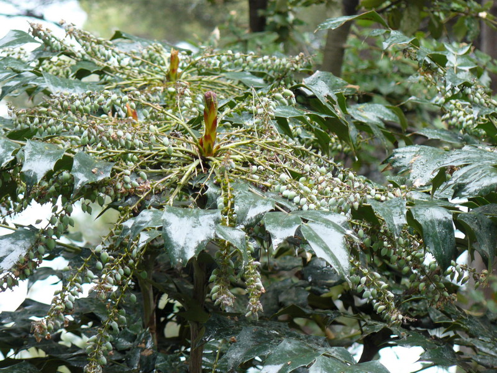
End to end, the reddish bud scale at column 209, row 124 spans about 2.8 in.
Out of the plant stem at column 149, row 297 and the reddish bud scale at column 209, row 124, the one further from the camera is the plant stem.
